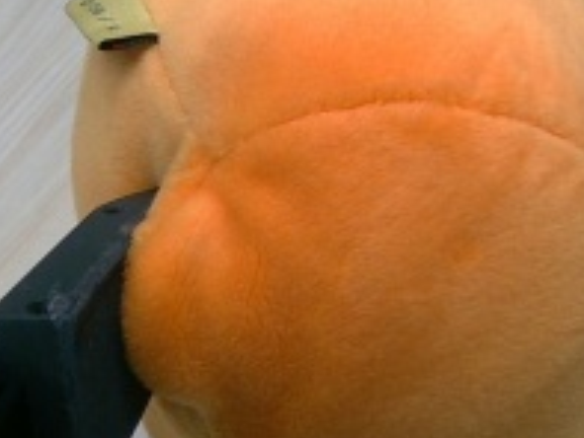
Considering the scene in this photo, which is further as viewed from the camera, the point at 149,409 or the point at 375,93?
the point at 149,409

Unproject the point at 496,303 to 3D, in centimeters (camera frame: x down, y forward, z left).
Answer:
(1.0, 7.2, -2.3)

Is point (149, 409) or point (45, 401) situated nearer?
point (45, 401)

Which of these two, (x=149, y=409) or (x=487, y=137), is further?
(x=149, y=409)

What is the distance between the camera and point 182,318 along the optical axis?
7.4cm

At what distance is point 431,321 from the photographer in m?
0.071

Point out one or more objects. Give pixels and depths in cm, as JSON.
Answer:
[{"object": "plush ball", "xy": [375, 217], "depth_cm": 7.0}]

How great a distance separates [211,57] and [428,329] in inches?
1.61

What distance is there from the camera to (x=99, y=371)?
72 millimetres

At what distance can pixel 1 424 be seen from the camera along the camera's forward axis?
0.066m

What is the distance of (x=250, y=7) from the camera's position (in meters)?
0.077

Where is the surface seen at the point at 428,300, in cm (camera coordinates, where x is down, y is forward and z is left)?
(0.9, 7.1, -1.5)

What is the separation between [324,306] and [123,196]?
36mm

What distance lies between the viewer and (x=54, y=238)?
21.4 centimetres

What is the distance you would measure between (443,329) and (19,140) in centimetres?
21.7

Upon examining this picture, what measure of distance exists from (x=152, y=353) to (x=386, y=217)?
31mm

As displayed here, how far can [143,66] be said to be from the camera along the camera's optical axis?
8.4 cm

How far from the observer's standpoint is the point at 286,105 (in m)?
0.073
